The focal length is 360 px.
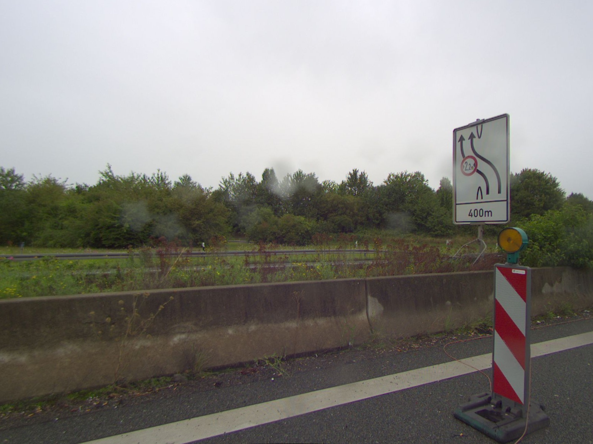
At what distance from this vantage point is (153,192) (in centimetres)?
3621

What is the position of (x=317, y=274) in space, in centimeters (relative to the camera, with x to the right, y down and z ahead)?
(28, 66, 477)

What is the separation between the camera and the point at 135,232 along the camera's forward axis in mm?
31628

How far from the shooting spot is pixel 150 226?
32.4 m

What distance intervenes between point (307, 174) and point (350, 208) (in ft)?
38.4

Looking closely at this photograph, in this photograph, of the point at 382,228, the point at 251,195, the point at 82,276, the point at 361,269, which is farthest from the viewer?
the point at 251,195

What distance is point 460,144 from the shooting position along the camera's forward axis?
785cm

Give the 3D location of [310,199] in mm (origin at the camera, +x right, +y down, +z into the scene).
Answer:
(2282, -3602, 61570)

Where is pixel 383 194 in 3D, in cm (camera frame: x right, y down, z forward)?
(1477, -449, 6230)

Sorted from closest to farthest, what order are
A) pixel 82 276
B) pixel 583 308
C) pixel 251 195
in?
1. pixel 82 276
2. pixel 583 308
3. pixel 251 195

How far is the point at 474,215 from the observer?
7484 mm

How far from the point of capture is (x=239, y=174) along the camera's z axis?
68569 mm

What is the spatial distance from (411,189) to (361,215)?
398 inches

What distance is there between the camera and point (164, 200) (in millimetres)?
33283

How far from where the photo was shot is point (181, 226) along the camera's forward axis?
33187mm

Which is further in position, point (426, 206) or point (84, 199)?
point (426, 206)

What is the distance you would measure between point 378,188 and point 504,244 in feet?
186

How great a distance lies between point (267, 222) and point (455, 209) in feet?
109

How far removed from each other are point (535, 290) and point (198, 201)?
32239 mm

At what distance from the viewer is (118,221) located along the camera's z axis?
31.2m

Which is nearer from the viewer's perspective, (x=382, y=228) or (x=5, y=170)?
(x=5, y=170)

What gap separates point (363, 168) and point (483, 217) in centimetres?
6593

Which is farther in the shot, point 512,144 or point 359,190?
point 359,190
